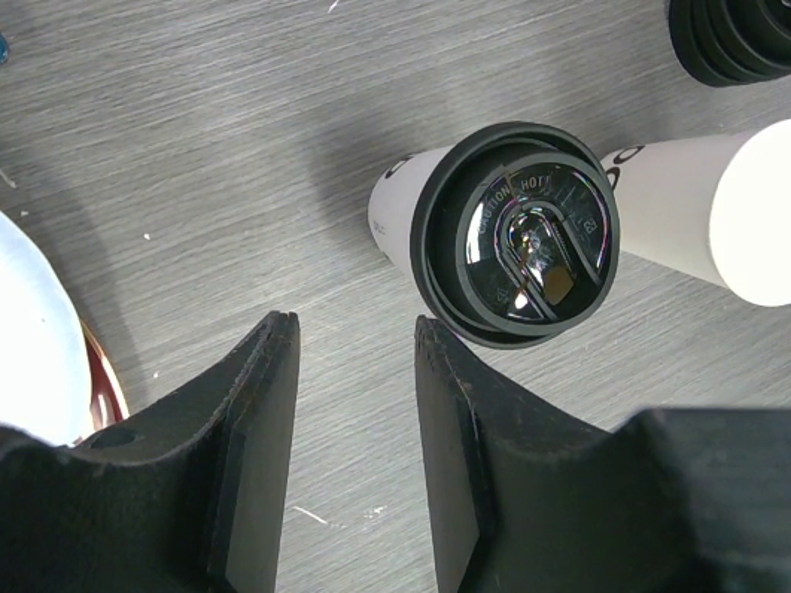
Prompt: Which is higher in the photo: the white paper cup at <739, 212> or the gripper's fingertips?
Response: the white paper cup at <739, 212>

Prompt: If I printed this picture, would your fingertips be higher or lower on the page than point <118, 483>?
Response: higher

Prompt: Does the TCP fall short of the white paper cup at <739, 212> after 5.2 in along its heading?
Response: nope

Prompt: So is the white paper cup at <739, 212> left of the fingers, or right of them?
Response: right

